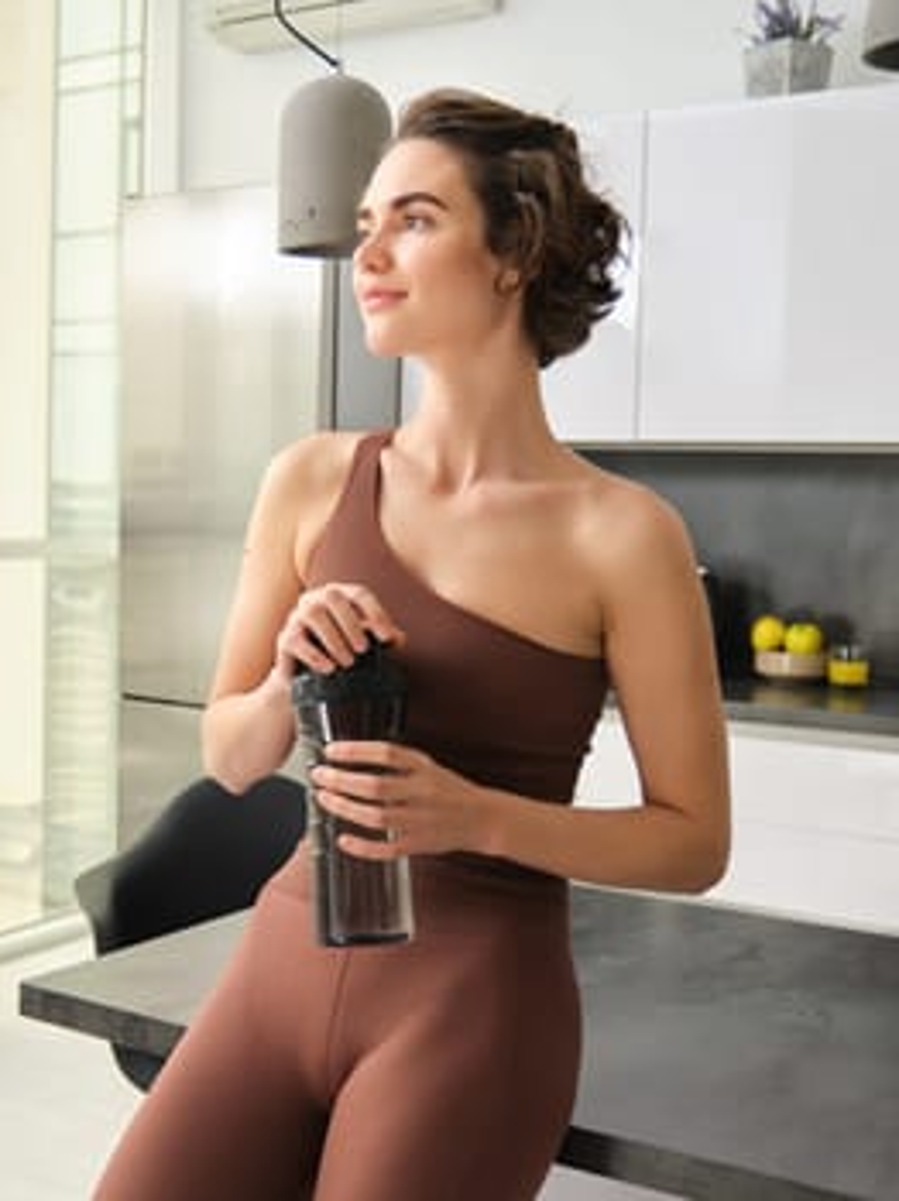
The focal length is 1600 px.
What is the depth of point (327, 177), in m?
1.71
